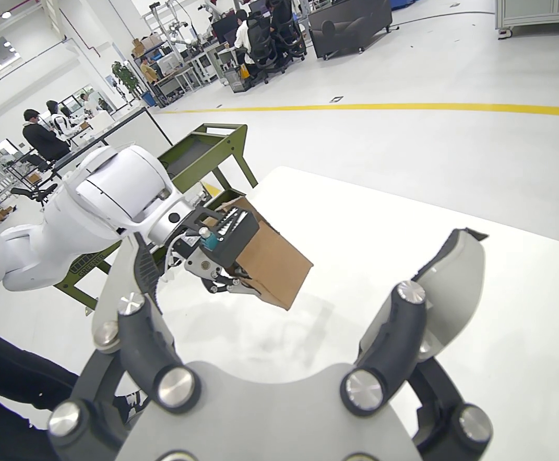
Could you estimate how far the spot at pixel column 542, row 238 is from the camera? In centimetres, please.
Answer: The camera is 38.2 centimetres from the spot at pixel column 542, row 238.
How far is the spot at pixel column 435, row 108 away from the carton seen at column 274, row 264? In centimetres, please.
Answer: 204.1 centimetres or so.
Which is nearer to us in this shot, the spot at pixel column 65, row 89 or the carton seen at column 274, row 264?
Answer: Closer: the carton seen at column 274, row 264
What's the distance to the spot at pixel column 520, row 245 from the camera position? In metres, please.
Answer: 0.393 metres, roughly.
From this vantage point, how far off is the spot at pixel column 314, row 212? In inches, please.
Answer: That's 25.8 inches.
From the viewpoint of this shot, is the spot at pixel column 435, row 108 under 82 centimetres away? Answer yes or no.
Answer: no
